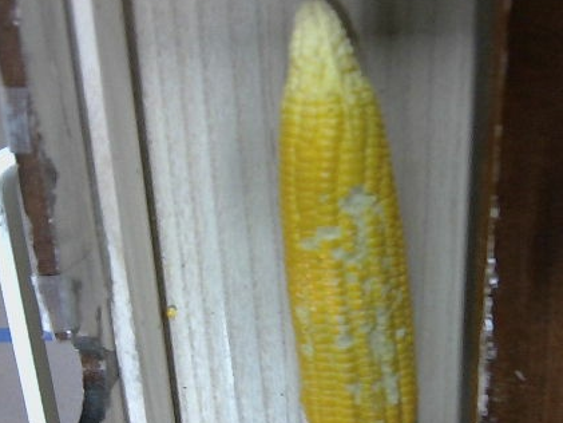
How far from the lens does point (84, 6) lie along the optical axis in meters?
0.207

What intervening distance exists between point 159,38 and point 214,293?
100mm

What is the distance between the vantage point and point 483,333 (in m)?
0.195

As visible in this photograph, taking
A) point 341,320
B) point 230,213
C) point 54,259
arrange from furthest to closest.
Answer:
point 230,213 > point 341,320 > point 54,259

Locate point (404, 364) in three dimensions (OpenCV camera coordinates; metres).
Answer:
(0.048, 0.060, 0.237)

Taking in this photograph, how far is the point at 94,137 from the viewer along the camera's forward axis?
214mm

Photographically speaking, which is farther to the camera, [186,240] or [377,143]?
[186,240]

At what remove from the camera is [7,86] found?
0.191m

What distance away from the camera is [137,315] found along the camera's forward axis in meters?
0.232

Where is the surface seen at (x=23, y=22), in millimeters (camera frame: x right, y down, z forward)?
(-74, -54, 186)

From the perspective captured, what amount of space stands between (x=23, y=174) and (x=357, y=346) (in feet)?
0.418

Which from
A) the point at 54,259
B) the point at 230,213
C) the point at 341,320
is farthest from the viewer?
the point at 230,213

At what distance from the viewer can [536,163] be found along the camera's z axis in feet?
0.604

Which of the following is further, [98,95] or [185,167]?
[185,167]

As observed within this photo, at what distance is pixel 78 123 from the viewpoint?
0.208 meters

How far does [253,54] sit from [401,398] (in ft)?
0.471

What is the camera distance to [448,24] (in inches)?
8.95

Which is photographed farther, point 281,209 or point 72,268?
point 281,209

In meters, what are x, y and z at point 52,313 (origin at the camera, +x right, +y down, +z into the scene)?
(-0.075, 0.034, 0.206)

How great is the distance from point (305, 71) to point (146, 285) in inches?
3.96

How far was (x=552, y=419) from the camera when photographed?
0.660 ft

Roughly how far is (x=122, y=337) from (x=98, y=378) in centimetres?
1.6
